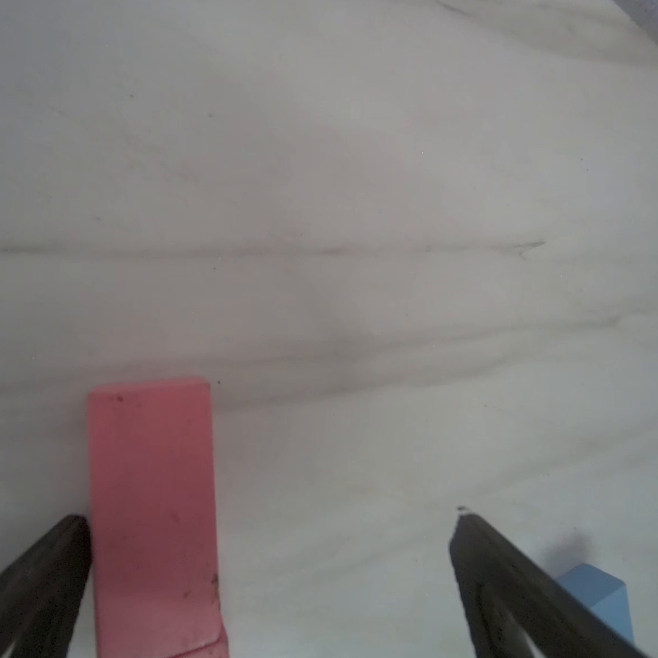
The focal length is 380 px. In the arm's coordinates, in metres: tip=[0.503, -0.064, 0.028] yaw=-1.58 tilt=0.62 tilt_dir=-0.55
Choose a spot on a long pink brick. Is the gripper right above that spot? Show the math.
Long pink brick: pixel (152, 521)
Spot straight below the gripper: (251, 508)
Error right in the image ≈ -0.029 m
Error up in the image ≈ 0.007 m (measured in the arm's xy plane; from this camera angle, the point appears below the landing spot)
Image right, in the arm's axes = (cos(yaw), sin(yaw)) = (cos(-1.58), sin(-1.58)) = (-0.009, -1.000)
Image up, in the arm's axes = (-sin(yaw), cos(yaw)) = (1.000, -0.009)
Move = error right · image right + error up · image up = -0.029 · (-0.009, -1.000) + 0.007 · (1.000, -0.009) = (0.007, 0.029) m
New position = tip + move = (0.503, -0.064) + (0.007, 0.029) = (0.510, -0.035) m
Length of the move = √(0.007² + 0.029²) = 0.030 m
Lined up (within 0.02 m)? 0.030 ≥ 0.02, so no
